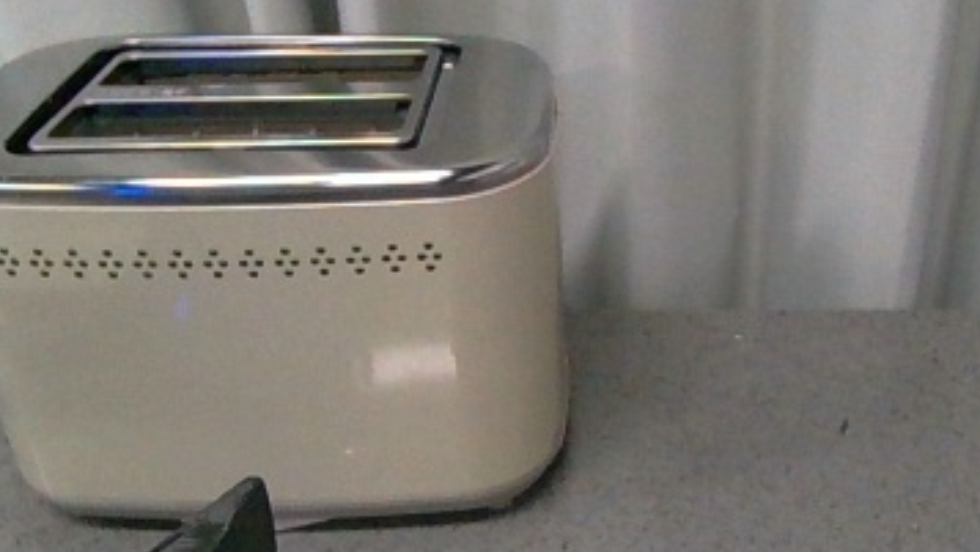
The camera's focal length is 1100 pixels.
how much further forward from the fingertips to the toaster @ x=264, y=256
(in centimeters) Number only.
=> 27.8
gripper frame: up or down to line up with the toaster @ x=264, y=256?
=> down
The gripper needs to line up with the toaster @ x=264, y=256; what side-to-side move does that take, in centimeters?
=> left by 13.8
